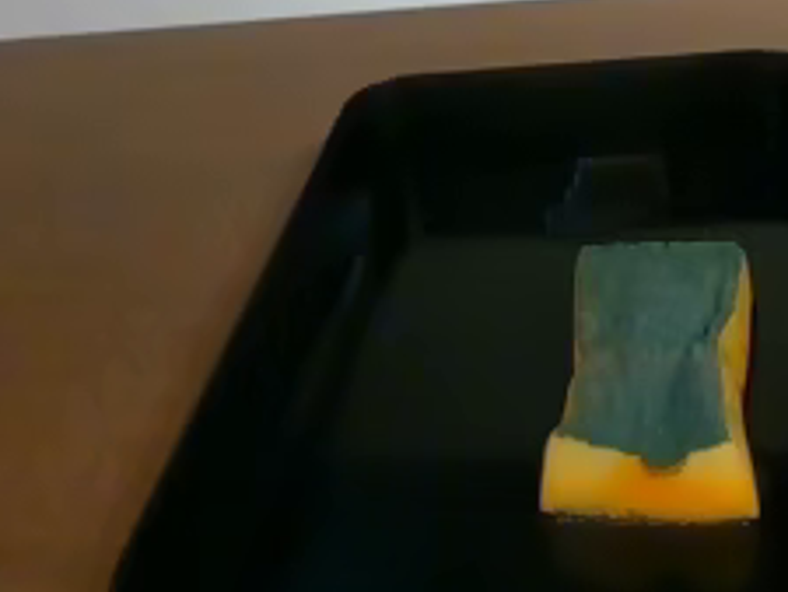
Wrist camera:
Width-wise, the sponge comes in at 4.8 centimetres.
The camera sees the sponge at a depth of 29.2 centimetres.
